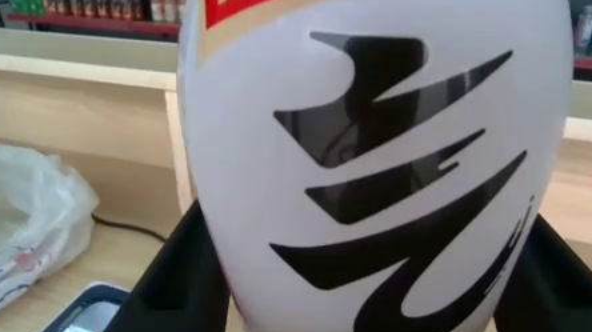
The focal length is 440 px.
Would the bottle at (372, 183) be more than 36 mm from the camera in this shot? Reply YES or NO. YES.
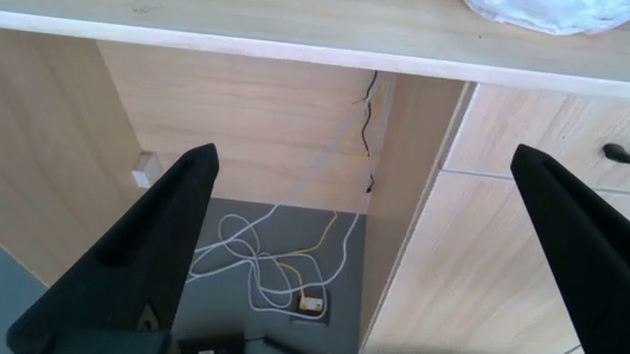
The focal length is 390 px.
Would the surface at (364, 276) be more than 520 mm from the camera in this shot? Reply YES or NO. YES.
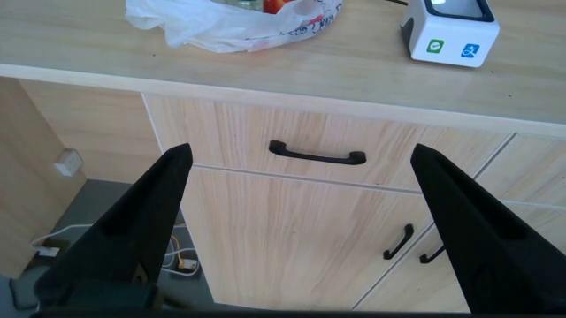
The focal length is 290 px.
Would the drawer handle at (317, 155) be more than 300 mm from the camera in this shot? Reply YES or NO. YES.
